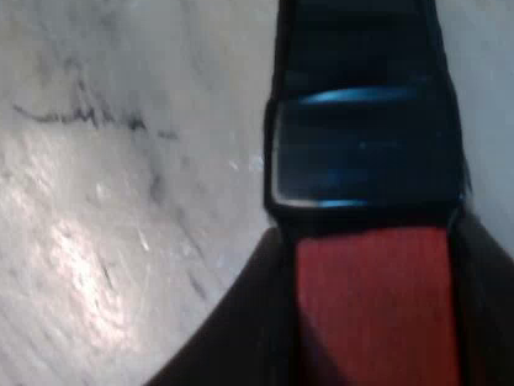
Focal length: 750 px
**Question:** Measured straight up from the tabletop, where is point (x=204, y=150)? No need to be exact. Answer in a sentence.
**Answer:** It's 0 inches up.

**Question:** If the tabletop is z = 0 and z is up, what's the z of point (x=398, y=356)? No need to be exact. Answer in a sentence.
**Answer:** Its height is 3 inches.

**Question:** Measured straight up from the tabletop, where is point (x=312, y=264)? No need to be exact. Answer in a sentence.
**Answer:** Its height is 3 inches.

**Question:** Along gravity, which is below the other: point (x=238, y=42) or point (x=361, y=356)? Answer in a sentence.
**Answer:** It's point (x=238, y=42).

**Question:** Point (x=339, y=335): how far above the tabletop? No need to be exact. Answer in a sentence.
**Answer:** It's 3 inches up.

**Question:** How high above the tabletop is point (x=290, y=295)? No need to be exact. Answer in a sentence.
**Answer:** Its height is 3 inches.

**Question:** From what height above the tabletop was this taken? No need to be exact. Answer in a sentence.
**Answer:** It's 7 inches up.

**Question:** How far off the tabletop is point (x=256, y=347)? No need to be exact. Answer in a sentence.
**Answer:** It's 4 inches up.

